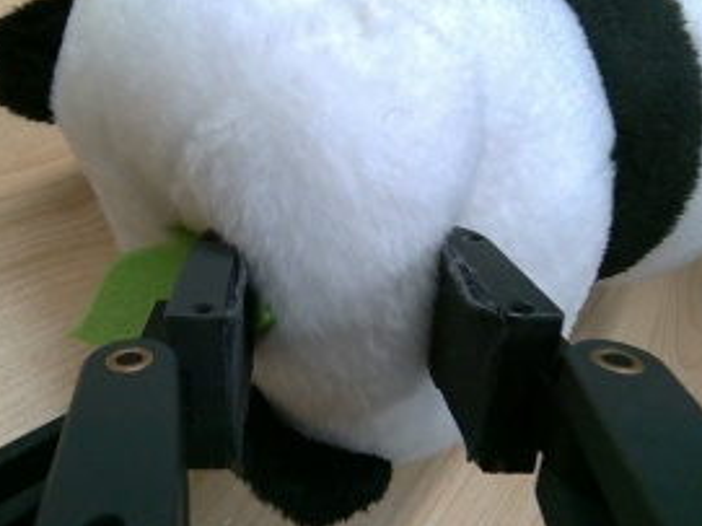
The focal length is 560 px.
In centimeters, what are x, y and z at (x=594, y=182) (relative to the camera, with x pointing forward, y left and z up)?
(12.6, -5.1, 1.7)

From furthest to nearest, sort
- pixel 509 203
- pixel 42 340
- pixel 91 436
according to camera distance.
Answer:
pixel 42 340
pixel 509 203
pixel 91 436

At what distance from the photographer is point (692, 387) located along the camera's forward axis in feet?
0.858

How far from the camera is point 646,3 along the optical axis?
0.129m

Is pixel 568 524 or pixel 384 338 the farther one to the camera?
pixel 384 338

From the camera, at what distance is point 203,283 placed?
0.265 feet

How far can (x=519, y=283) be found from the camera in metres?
0.083

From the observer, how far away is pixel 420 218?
9.1 centimetres

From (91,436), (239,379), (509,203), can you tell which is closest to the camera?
(91,436)

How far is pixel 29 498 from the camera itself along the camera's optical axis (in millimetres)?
60

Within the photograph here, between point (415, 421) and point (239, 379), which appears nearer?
point (239, 379)

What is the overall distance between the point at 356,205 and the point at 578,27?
75 mm

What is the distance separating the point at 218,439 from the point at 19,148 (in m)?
0.133

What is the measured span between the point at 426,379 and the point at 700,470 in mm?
52

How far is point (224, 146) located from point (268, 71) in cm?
1.7

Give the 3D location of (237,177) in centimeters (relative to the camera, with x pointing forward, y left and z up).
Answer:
(9.0, 1.9, 1.4)

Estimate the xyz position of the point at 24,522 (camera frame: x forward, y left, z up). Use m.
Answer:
(0.058, 0.036, -0.029)

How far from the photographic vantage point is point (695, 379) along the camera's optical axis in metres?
0.265

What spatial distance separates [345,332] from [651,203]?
0.089m

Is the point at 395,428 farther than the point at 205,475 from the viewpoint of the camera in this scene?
No

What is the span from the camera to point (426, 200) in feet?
0.298

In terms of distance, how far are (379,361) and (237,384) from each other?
2.9 centimetres

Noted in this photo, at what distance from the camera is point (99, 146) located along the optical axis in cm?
10.5
